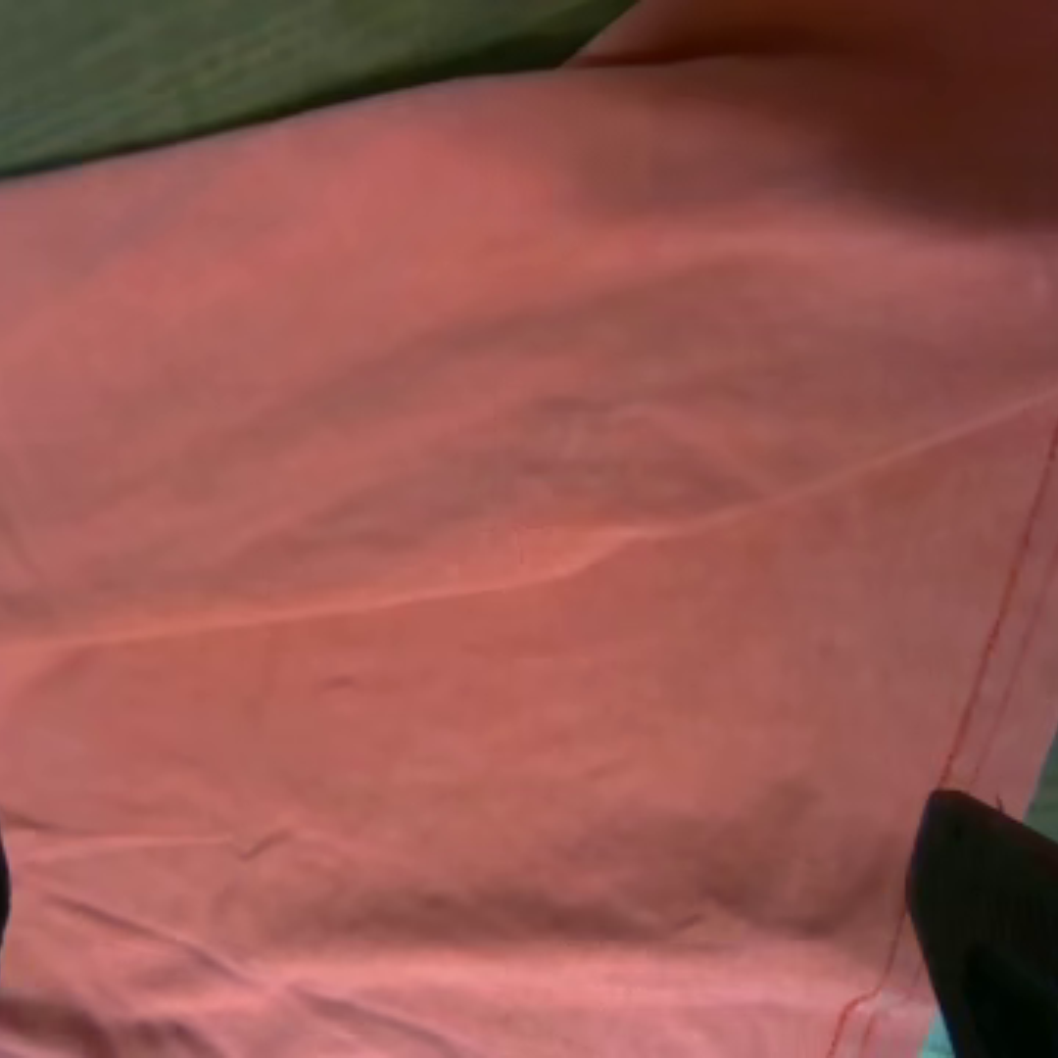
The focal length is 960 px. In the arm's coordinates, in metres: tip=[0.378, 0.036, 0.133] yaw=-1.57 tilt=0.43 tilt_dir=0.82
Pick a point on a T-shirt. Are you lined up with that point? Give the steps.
T-shirt: pixel (415, 498)
Spot straight below the gripper: (642, 587)
Offset right in the picture ≈ -0.058 m
Offset up in the picture ≈ 0.019 m
Picture right, in the arm's axes = (cos(yaw), sin(yaw)) = (cos(-1.57), sin(-1.57)) = (0.001, -1.000)
Picture up, in the arm's axes = (-sin(yaw), cos(yaw)) = (1.000, 0.001)
Move = offset right · picture right + offset up · picture up = -0.058 · (0.001, -1.000) + 0.019 · (1.000, 0.001) = (0.019, 0.058) m
Goal = tip + move = (0.378, 0.036) + (0.019, 0.058) = (0.397, 0.094) m
Length of the move = √(0.019² + 0.058²) = 0.061 m
Lined up (within 0.02 m)? 0.061 ≥ 0.02, so no
